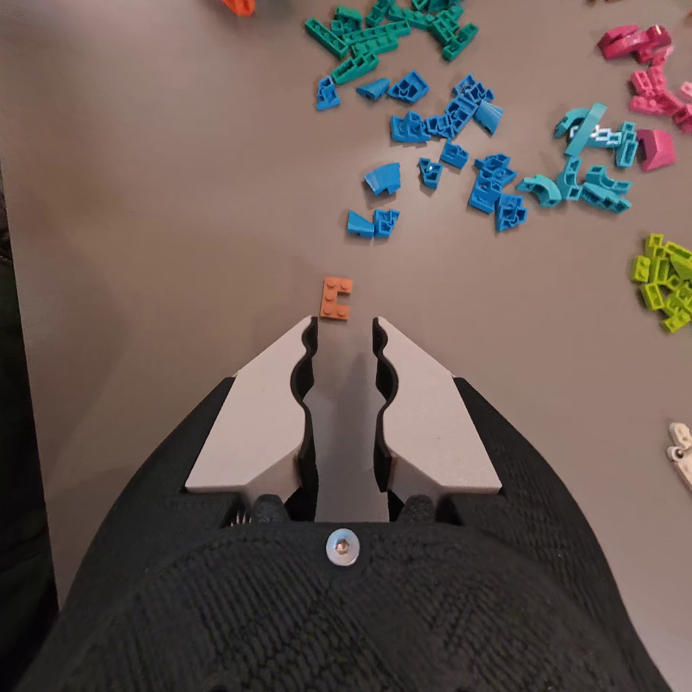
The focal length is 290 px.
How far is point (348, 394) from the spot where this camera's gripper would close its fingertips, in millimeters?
42

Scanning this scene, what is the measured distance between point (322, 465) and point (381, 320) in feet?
0.283

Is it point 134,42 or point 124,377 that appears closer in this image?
point 124,377

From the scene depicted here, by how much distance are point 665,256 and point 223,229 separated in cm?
27.7

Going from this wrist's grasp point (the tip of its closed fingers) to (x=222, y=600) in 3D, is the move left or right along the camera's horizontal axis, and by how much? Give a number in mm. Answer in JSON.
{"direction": "left", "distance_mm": 18}

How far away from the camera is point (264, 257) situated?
0.172 m

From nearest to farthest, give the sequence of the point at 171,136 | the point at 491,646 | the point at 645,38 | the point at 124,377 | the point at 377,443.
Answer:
the point at 491,646 < the point at 377,443 < the point at 124,377 < the point at 171,136 < the point at 645,38

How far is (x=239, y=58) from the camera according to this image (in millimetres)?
189

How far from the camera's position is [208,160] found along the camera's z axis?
178 millimetres

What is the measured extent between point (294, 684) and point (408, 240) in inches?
7.26

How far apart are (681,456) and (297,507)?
0.221 meters

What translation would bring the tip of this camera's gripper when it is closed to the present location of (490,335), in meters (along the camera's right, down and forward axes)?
(0.087, 0.007, 0.021)

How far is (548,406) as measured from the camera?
0.170m

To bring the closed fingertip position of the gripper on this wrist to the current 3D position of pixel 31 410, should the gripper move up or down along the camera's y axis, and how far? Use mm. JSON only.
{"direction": "down", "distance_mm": 49}

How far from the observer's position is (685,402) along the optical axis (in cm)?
17.5

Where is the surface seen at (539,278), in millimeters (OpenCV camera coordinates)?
(120, -42, 181)

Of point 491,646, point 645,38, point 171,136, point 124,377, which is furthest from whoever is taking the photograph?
point 645,38

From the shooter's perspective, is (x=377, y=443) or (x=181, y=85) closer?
(x=377, y=443)

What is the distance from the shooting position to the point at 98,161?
17.3 centimetres

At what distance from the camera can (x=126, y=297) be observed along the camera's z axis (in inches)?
6.43

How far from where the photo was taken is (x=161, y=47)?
18.7cm

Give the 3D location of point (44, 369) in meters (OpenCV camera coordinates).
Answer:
(-0.161, 0.012, 0.155)

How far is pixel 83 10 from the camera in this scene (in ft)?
0.612

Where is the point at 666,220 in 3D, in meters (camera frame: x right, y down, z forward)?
(0.213, -0.084, 0.193)

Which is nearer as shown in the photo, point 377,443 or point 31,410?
point 377,443

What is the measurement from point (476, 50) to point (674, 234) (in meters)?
0.183

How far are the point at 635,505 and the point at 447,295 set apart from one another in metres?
0.159
